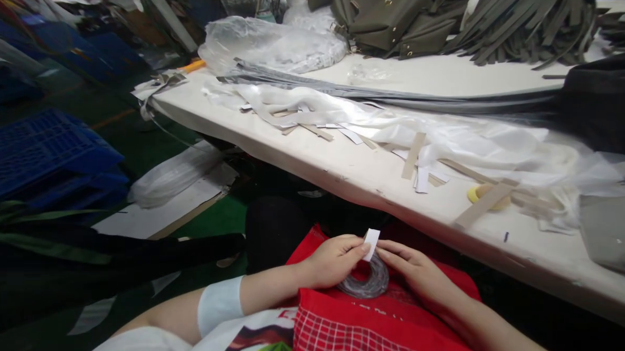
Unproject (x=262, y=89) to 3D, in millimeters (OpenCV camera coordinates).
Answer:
(-160, -368, 542)

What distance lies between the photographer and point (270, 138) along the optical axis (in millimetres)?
468

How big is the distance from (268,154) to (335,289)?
17.45 inches

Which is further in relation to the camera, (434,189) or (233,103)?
(233,103)

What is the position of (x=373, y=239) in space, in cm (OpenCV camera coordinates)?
(10.3, 14.1, 27.1)

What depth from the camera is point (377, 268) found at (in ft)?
0.83

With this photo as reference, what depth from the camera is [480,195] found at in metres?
0.28

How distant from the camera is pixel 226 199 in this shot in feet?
3.89

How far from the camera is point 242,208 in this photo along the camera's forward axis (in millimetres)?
1124

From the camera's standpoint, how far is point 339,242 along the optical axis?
0.26 metres

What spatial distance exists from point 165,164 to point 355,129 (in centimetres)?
137.9

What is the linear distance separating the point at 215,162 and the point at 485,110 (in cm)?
153.7

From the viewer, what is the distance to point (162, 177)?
1.21 metres

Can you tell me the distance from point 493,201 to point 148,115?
1187mm

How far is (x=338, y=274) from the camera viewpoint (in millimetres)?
224

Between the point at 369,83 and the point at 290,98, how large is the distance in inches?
11.59

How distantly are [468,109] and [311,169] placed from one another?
460 mm

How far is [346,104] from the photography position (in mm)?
449

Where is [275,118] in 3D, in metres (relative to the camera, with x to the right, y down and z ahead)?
(-0.102, -0.213, 0.473)
